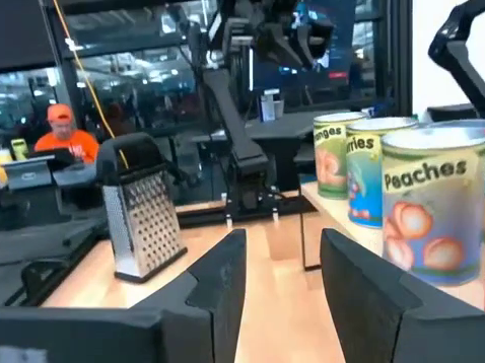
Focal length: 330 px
If the robot picked up the green can located at (331, 124), it would carry it to the grater located at (141, 212) by moving it to the left in the frame.
Considering only the image's vertical axis, the way the grater located at (141, 212) lies from the green can located at (331, 124) is down.
